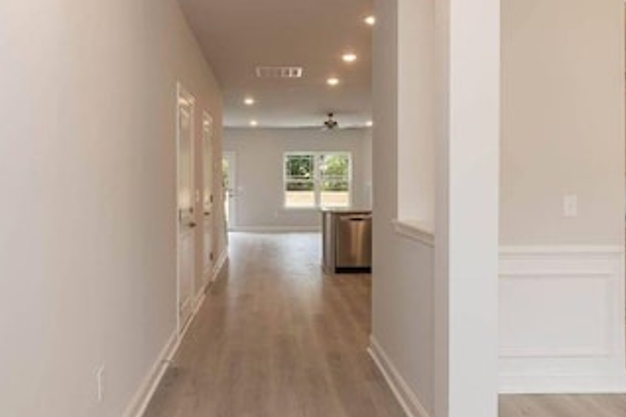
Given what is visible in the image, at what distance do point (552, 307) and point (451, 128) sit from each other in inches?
71.1

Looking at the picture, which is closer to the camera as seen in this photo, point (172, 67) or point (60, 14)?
point (60, 14)

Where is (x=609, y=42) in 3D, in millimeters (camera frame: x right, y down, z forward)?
(1770, -999, 3709)

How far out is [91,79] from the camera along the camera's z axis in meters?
2.35

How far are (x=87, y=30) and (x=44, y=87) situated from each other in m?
0.54

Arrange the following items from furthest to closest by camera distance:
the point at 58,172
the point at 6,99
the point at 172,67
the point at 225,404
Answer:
the point at 172,67 > the point at 225,404 > the point at 58,172 > the point at 6,99

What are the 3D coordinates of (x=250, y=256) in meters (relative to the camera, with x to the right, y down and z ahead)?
(-1.04, 0.79, 10.14)

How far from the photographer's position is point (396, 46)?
11.9ft

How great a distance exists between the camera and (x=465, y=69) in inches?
95.2

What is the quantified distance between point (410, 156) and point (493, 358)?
1480 millimetres

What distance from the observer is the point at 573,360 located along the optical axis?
3.71 meters

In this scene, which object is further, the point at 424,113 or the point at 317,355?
the point at 317,355

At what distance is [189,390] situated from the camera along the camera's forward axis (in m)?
3.59

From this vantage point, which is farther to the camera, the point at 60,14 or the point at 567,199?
the point at 567,199

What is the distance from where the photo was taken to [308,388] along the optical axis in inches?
143

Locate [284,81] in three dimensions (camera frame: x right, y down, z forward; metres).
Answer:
(-0.39, -1.70, 8.11)

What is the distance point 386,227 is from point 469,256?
1560 millimetres

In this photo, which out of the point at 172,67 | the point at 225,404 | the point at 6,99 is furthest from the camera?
the point at 172,67

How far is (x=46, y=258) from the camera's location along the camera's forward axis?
188cm

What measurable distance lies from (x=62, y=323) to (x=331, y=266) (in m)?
6.67

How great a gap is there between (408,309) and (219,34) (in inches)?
132

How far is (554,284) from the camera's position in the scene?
3.72m

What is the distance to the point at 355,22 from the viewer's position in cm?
517
